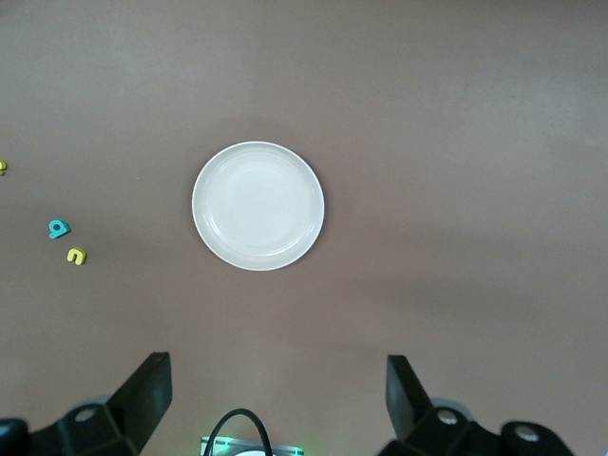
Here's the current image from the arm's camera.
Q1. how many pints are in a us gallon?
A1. there are 8 pints in a us gallon.

Q2. In the actual world, the point at column 288, row 19 is how far from the beige plate at column 257, row 205? Report lengths in cm. Use a full sentence.
A2. In the real scene, the point at column 288, row 19 and the beige plate at column 257, row 205 are separated by 27 centimetres, point to point.

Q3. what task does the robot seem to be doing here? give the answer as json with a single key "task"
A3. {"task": "probably picking up small toy letters and placing them on a plate"}

Q4. Estimate depth: the beige plate at column 257, row 205. Report lengths in cm. Use a full sentence.
A4. Along the camera's viewing axis, the beige plate at column 257, row 205 is 57 centimetres out.

Q5. depth from camera for the point at column 367, row 85
Report lengths in cm. Use a full sentence.
A5. From where the picture was taken, the point at column 367, row 85 is about 53 centimetres away.

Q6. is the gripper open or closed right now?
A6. the gripper is open, with its two fingers spread well apart.

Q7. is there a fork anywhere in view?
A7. no, there's no fork in view.

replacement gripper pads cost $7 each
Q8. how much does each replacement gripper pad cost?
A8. each replacement pad costs $7.

Q9. Between the point at column 298, row 104 and the point at column 161, row 172, how far is it? Report lengths in cm. Use a full sentence.
A9. The real-world distance between the point at column 161, row 172 and the point at column 298, row 104 is approximately 23 centimetres.

